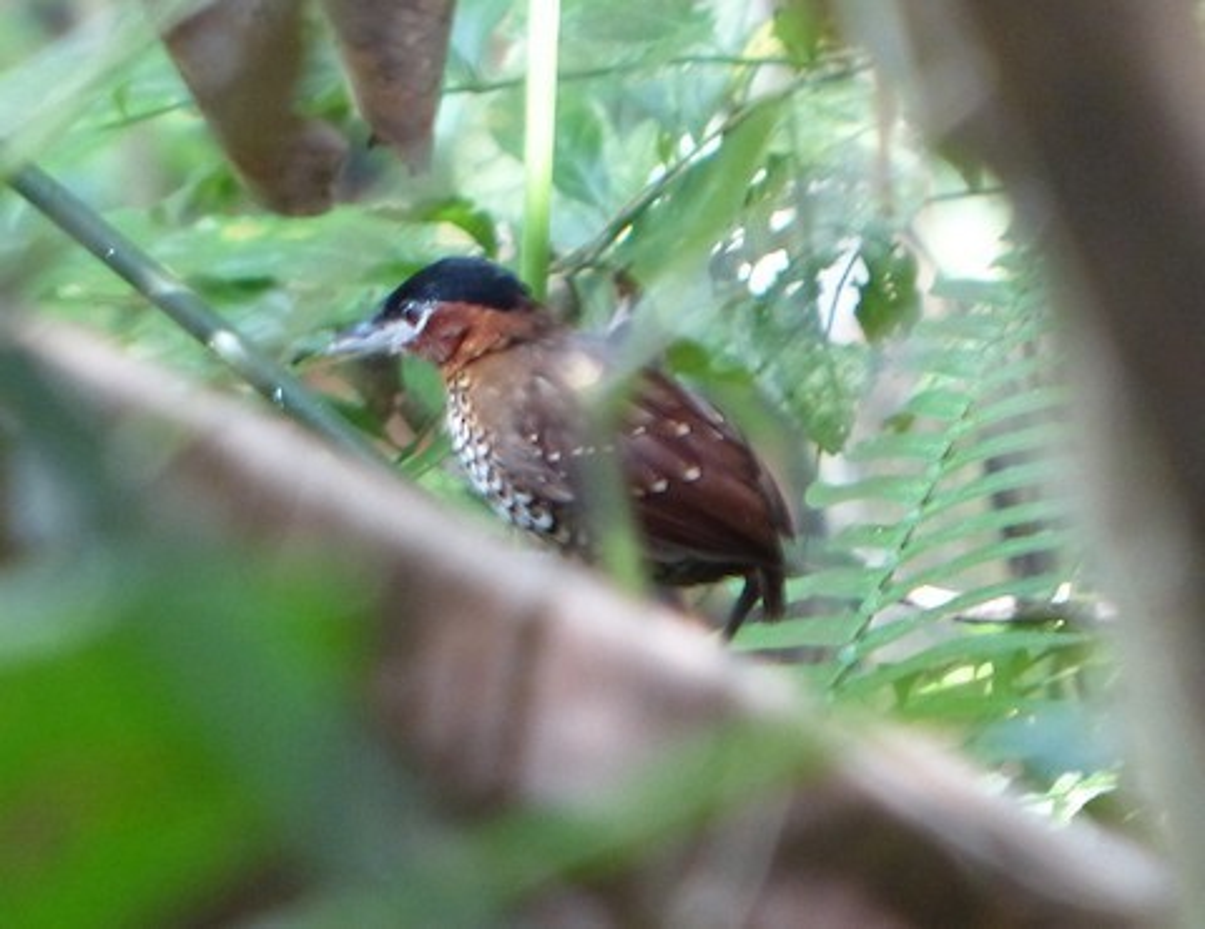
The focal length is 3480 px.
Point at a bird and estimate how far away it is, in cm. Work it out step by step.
Pixel: (556, 448)
Endpoints: (390, 297), (781, 573)
Size in pixels = sqrt((781 - 390)^2 + (573 - 297)^2) = 479 px
True size ≈ 13.5 cm
Depth = focal length * true size / size in pixels = 3480 * 13.5 / 479 = 98.1 cm
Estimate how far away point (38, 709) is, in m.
0.45
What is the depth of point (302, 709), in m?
0.45
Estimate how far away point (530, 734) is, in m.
0.49
